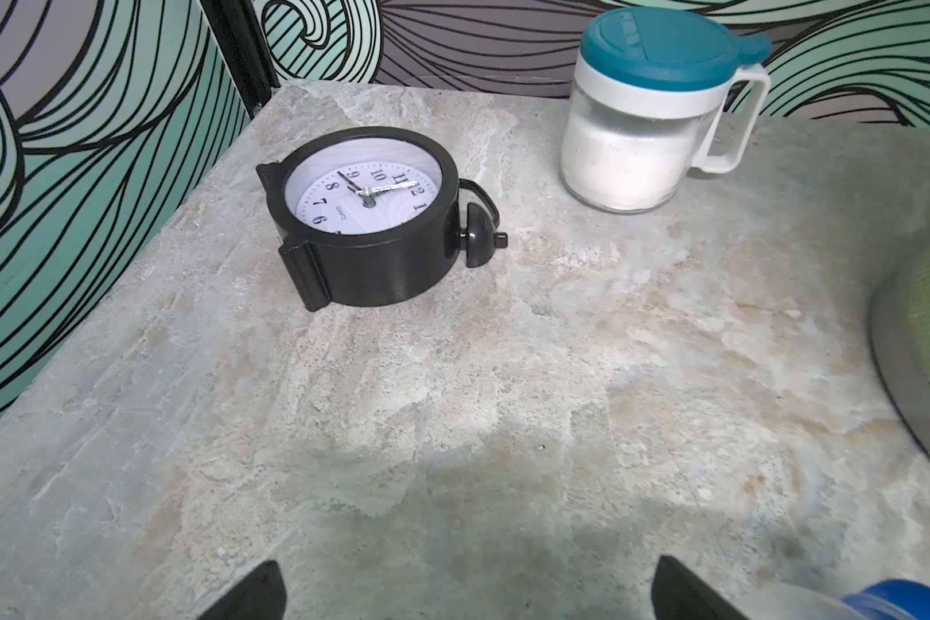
Question: If the white jar is the target, which direction of camera turn would correct the aim, right or left?
[A] left
[B] right
Answer: B

Question: If the white jar tows the black alarm clock behind it, which way is the pair heading in the image, right or left?
[A] right
[B] left
Answer: A

